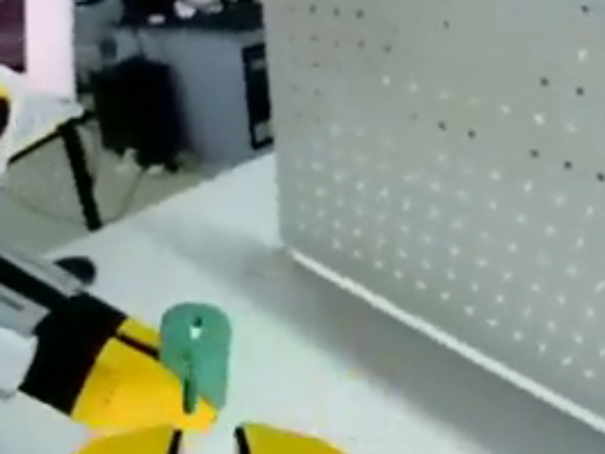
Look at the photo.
| distance from the point at column 444, row 215 to the white pegboard at pixel column 542, row 160 | 10.3 cm |
| camera range gap the point at column 291, row 281 over the white pegboard at pixel column 542, row 160 | 22.0 cm |
| the point at column 211, row 33 z distance from camera | 224.5 cm |
| the point at column 444, row 215 depth from viewpoint | 39.2 cm |
